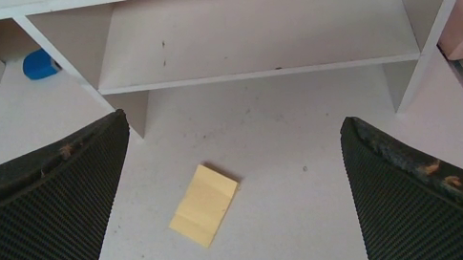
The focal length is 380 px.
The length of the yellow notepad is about 3 in.
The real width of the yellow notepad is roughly 2 in.
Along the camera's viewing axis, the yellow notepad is 17 in out.
